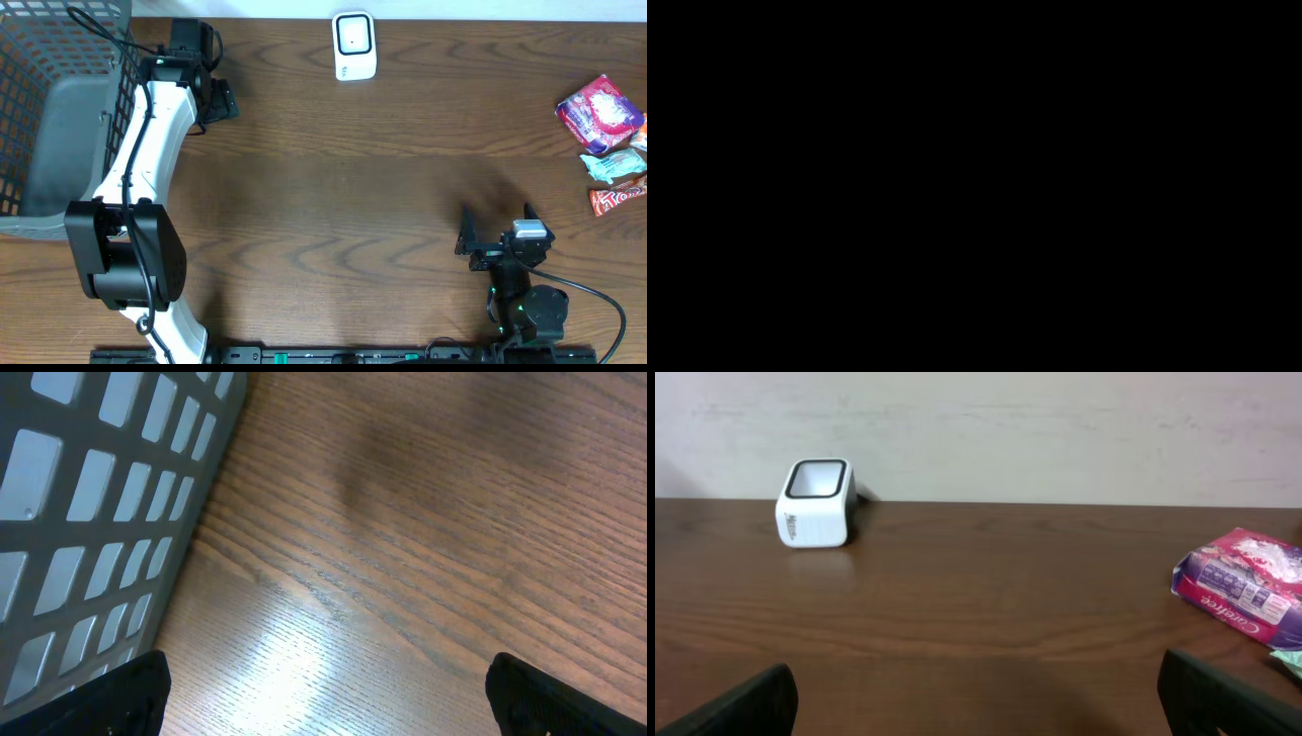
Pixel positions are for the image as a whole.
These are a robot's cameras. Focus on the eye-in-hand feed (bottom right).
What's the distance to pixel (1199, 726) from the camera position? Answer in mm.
83 mm, roughly.

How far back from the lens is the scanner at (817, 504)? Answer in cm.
Roughly 44.7 cm.

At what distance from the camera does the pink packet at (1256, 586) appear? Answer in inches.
It's roughly 13.1 in from the lens.

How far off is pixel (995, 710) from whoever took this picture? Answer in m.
About 0.275 m from the camera.

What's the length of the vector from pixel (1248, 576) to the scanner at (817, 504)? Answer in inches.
18.7 in

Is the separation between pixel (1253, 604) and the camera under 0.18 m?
no

